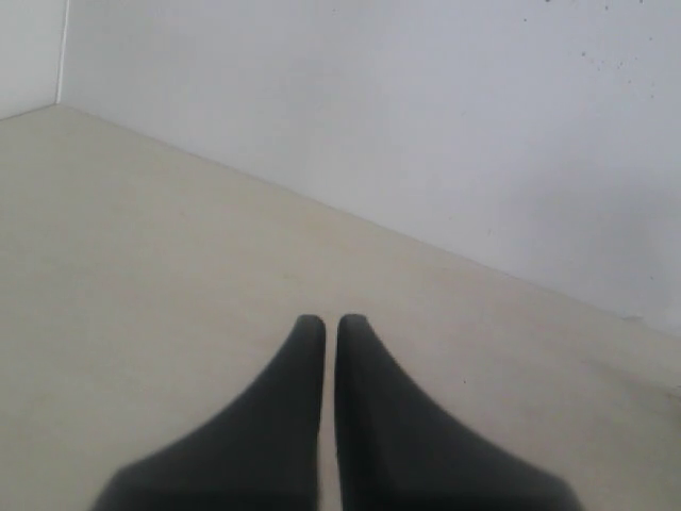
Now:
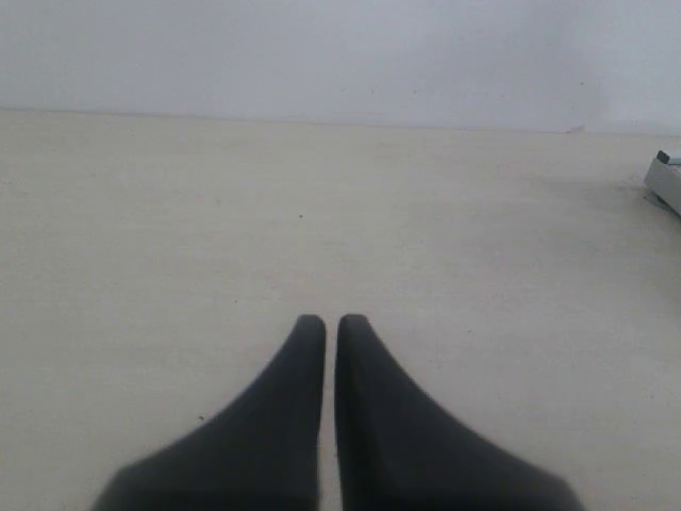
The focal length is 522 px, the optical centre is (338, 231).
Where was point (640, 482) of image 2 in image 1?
out of view
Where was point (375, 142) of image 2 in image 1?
[439, 265]
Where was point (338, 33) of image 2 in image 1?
[437, 160]
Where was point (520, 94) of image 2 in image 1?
[589, 268]
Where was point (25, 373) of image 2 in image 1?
[75, 384]
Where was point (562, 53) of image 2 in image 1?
[639, 245]
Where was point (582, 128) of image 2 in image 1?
[640, 319]
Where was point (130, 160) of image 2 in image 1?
[218, 210]
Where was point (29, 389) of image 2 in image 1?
[75, 401]
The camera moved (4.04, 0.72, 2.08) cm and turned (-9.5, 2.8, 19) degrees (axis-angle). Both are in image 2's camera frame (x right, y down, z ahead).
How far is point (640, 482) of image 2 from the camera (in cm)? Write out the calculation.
Match in image 1: out of view, so can't triangulate
Estimated depth ≈ 28.7 cm
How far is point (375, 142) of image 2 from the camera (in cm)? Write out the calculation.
Match in image 1: (439, 265)
Lens distortion: small
Corrected for the turn = (439, 265) rotated by (9.5, -2.8, -19) degrees = (405, 149)
Shift in x = 405 − 375 = 30 px
Pixels from centre = 405 − 338 = 67 px
Depth = (focal length × move right − pixels from centre × move ahead) / shift = (522 × 4.04 − 67 × 2.08) / 30 = (2108.88 − 139.36) / 30 = 1969.52 / 30 = 65.7 cm
